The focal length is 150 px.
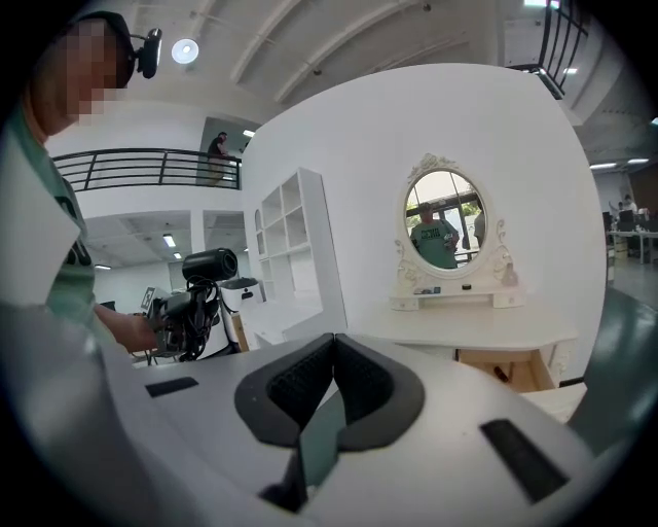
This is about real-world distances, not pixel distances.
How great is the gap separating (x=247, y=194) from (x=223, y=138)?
1.905m

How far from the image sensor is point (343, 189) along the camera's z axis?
3.929 ft

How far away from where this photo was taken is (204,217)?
253.5cm

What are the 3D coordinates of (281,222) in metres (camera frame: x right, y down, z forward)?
(-0.493, -0.372, 1.465)

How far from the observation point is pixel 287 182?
4.292ft

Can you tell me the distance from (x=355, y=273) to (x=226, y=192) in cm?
311.1

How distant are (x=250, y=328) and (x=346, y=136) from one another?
1.936m

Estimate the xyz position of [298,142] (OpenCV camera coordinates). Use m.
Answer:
(-0.378, -1.360, 1.523)

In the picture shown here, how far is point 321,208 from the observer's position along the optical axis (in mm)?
1290

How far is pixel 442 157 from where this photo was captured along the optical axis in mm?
671

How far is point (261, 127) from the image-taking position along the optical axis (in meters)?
2.202

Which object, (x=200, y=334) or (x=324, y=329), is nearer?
(x=200, y=334)

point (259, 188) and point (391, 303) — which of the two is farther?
point (259, 188)

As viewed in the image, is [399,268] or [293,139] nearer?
[399,268]

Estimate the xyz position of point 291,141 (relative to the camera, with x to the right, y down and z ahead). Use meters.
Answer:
(-0.492, -1.465, 1.612)

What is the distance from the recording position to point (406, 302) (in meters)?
0.812

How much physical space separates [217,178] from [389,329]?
4075 millimetres

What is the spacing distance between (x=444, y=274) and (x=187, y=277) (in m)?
1.086

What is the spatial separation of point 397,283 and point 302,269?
39.42 inches

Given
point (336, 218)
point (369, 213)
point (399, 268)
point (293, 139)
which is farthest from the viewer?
point (293, 139)

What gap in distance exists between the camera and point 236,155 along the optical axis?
128.28 inches

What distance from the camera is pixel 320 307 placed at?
1216 mm

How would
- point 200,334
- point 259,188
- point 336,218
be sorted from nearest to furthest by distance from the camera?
point 200,334
point 336,218
point 259,188
